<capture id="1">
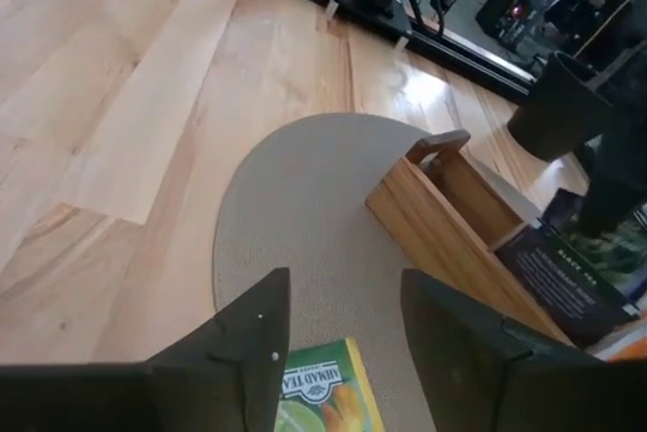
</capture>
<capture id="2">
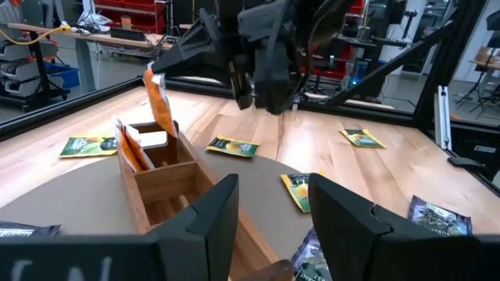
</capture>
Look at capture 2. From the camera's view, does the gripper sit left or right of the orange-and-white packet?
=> right
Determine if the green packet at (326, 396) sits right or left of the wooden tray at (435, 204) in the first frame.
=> left
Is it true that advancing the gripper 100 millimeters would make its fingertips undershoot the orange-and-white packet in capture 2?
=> yes
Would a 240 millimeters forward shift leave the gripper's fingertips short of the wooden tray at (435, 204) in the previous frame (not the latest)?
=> no
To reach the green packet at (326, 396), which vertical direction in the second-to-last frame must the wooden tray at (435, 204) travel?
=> down
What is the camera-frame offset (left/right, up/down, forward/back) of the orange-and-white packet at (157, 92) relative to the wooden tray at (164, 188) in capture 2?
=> left 5 millimeters, up 98 millimeters and back 6 millimeters
